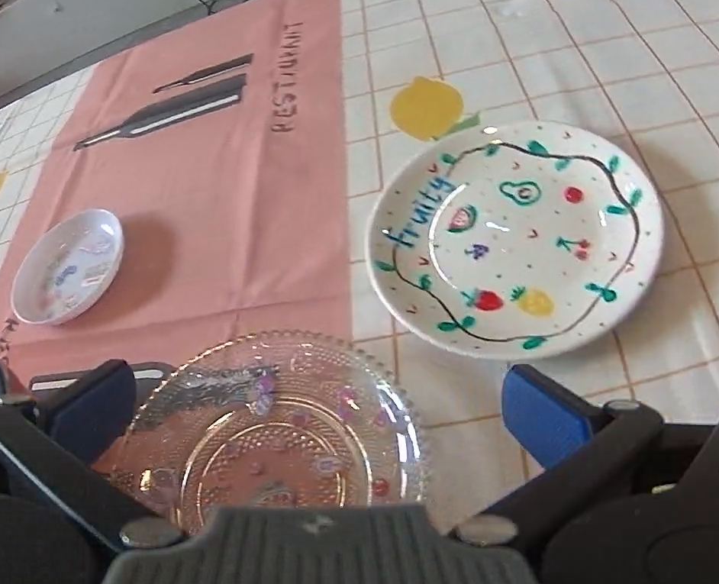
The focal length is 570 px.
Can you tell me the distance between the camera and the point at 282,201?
34.3cm

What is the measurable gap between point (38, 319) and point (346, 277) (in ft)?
0.696

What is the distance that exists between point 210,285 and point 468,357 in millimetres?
154

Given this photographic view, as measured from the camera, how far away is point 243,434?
255mm

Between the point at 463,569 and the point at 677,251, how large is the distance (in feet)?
0.799

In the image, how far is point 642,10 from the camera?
0.351m

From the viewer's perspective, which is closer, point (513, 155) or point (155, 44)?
point (513, 155)

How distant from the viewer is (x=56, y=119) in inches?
20.77

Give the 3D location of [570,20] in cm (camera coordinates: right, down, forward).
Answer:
(15.8, -19.3, 36.5)

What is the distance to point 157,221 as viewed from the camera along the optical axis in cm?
36.8

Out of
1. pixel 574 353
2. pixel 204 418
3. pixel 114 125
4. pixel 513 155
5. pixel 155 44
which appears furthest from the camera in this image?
pixel 155 44

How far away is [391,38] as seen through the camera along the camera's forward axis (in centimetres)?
41.2

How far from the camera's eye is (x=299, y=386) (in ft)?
0.861

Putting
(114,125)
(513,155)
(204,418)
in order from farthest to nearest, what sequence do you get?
(114,125) → (513,155) → (204,418)

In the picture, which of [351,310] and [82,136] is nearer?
[351,310]

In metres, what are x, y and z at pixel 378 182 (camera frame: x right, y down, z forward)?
(0.012, -0.064, 0.329)

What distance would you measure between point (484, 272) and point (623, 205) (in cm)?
7.8

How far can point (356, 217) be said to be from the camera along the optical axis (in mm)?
317

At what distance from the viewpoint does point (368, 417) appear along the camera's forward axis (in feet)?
0.804

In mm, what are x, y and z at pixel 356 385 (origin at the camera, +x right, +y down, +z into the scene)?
(-1, 42, 256)

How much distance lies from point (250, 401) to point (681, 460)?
8.39 inches

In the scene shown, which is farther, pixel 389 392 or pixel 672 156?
pixel 672 156

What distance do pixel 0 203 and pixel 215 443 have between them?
37.4 centimetres
